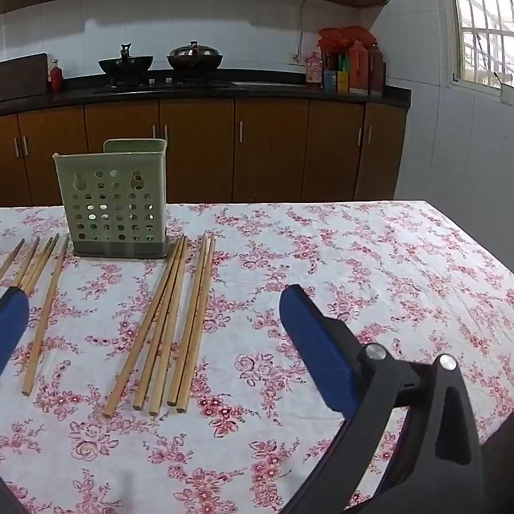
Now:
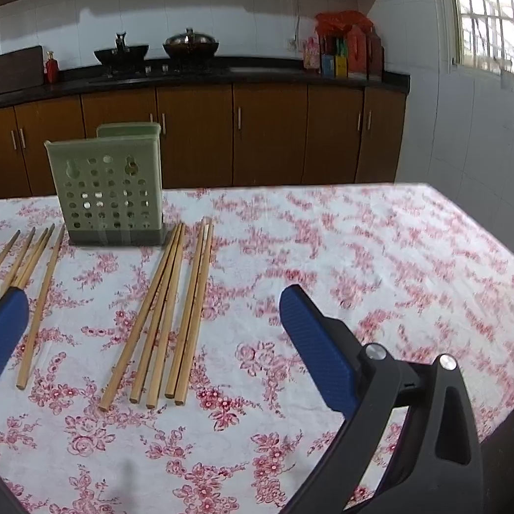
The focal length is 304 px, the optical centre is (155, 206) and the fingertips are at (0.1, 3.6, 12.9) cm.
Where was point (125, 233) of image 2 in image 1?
[129, 246]
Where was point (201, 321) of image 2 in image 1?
[202, 332]
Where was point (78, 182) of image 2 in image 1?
[85, 194]
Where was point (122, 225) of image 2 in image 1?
[126, 238]
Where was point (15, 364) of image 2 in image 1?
[19, 371]
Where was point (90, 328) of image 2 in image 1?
[95, 337]
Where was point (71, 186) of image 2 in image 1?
[77, 198]
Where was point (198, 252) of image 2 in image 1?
[200, 265]
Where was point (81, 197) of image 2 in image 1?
[86, 209]
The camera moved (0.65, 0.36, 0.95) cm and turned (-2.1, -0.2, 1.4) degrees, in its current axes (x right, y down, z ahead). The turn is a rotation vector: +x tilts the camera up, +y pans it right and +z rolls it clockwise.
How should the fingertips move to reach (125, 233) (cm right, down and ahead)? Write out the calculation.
In image 1: (129, 246)
Lens distortion: small
Without the rotation = (129, 246) rotated by (2.1, 0.2, -1.4) degrees = (131, 235)
Parallax in x = 131 - 125 = 6 px, too small to triangulate
Estimated depth ≈ 38.5 cm
Right of the camera = (x - centre x) · depth / focal length = (125 - 155) · 38.5 / 304 = -3.8 cm
Down from the camera = (y - centre y) · depth / focal length = (233 - 206) · 38.5 / 304 = 3.4 cm
Offset = (right, down, depth) - fingertips = (-3.8, 3.4, 38.5) - (0.1, 3.6, 12.9) = (-3.9, -0.2, 25.6) cm
Would the fingertips close on that exact spot? no
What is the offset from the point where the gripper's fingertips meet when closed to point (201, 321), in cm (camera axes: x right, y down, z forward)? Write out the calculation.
In image 1: (202, 332)
Lens distortion: small
Without the rotation = (202, 332) rotated by (2.1, 0.2, -1.4) degrees = (205, 318)
Parallax in x = 205 - 201 = 4 px, too small to triangulate
Estimated depth ≈ 27.1 cm
Right of the camera ≈ 4.4 cm
Down from the camera ≈ 10.9 cm
Offset = (right, down, depth) - fingertips = (4.4, 10.9, 27.1) - (0.1, 3.6, 12.9) = (4.3, 7.3, 14.2) cm
Would the fingertips close on that exact spot? no
